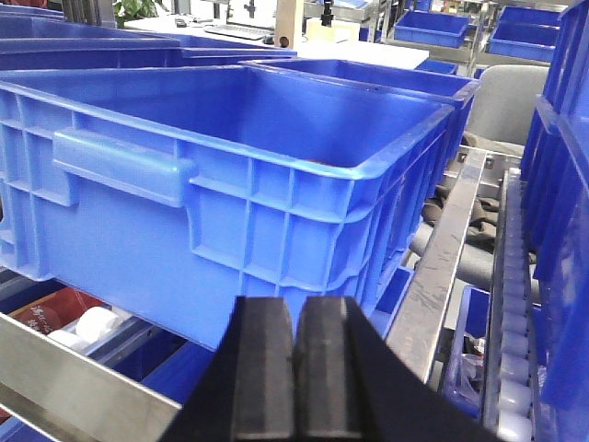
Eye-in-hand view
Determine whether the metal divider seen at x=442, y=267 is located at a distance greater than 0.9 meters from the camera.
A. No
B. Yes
A

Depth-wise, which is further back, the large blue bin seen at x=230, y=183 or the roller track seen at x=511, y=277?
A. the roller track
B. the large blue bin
A

